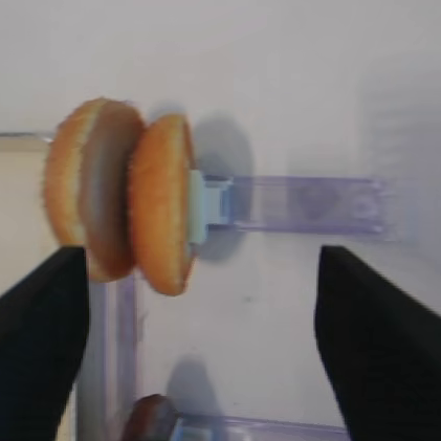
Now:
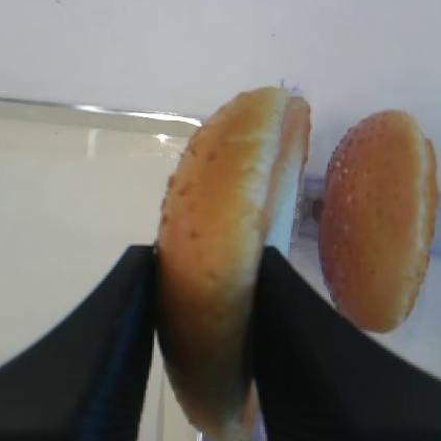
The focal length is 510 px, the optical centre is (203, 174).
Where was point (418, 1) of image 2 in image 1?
[219, 17]
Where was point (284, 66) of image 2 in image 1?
[118, 82]
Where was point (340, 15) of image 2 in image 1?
[159, 34]
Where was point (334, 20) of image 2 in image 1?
[154, 39]
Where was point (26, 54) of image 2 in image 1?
out of view
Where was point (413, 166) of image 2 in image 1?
[166, 157]
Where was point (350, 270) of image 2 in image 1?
[136, 247]
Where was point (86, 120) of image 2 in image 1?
out of view
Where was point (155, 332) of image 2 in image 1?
on the gripper
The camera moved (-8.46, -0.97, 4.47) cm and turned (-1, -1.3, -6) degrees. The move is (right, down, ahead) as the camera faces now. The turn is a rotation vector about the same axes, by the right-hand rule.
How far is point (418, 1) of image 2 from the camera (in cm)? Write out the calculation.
Same point in image 1: (219, 17)
Lens distortion: small
Without the rotation = (219, 17) rotated by (1, 1.3, 6) degrees = (248, 10)
Shift in x = 248 - 418 = -170 px
Pixels from centre = 248 - 203 = 45 px
Depth = (focal length * move right - pixels from centre * move ahead) / shift = (510 * (-8.46) - 45 * 4.47) / (-170) = (-4314.6 - 201.15) / (-170) = -4515.75 / (-170) = 26.6 cm
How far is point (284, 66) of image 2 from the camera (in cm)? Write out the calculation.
Same point in image 1: (118, 82)
Lens distortion: small
Without the rotation = (118, 82) rotated by (1, 1.3, 6) degrees = (140, 65)
Shift in x = 140 - 284 = -144 px
Pixels from centre = 140 - 203 = -63 px
Depth = (focal length * move right - pixels from centre * move ahead) / shift = (510 * (-8.46) - (-63) * 4.47) / (-144) = (-4314.6 - (-281.61)) / (-144) = -4032.99 / (-144) = 28.0 cm
